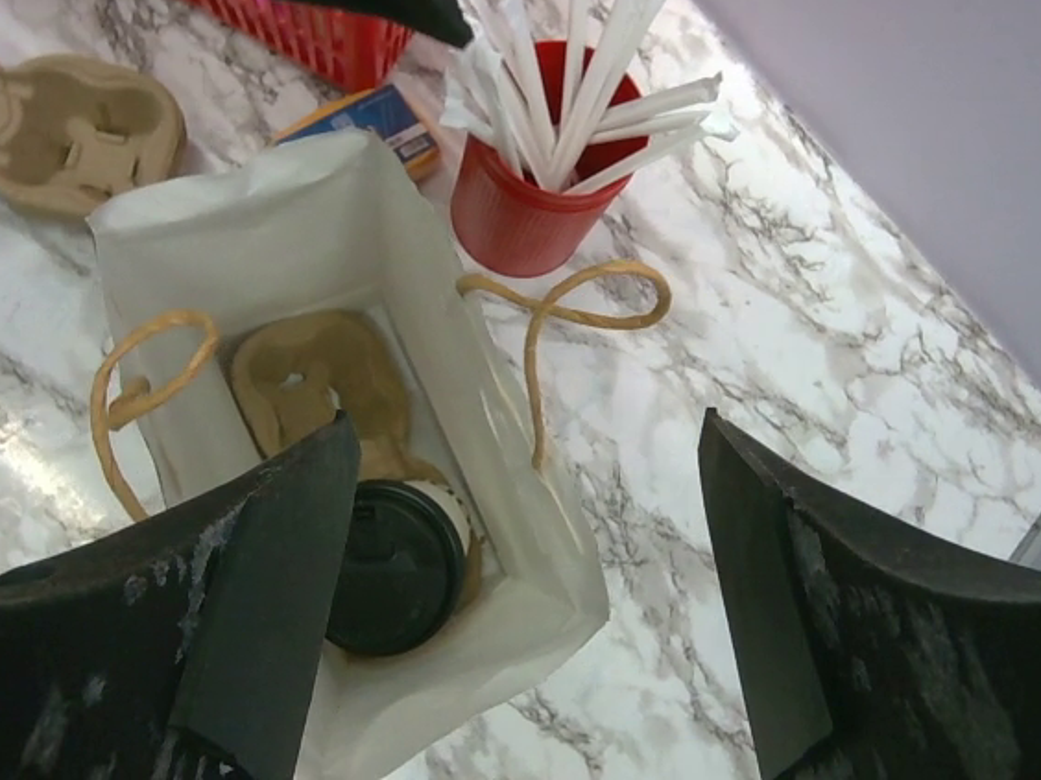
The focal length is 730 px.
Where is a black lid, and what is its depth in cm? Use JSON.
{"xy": [401, 576], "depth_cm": 36.7}
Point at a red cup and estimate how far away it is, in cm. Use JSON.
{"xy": [517, 227], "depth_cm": 47.4}
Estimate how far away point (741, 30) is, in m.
0.648
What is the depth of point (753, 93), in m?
0.654
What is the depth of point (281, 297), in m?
0.402
